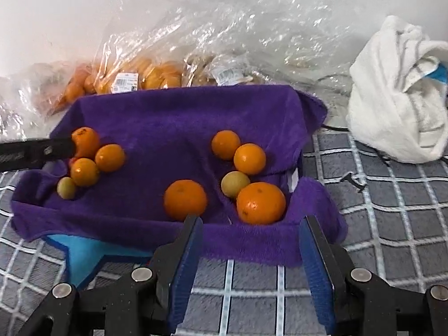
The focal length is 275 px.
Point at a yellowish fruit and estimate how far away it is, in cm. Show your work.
Position in the image: (235, 183)
Endpoints: (223, 193), (243, 173)
Apparent span = sqrt((243 - 223)^2 + (193 - 173)^2) = 28 px
Physical span: about 2.7 cm
Distance from the camera = focal length * physical span / apparent span = 275 * 2.7 / 28 = 26.5 cm
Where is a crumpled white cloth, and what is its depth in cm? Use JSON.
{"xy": [401, 104], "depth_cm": 25.6}
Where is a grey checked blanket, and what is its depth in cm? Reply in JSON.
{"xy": [401, 206], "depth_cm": 24.4}
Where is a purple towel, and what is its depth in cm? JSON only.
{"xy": [179, 117], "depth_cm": 36.2}
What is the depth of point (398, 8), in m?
0.40
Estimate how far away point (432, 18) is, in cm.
40.2
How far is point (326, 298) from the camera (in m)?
0.07
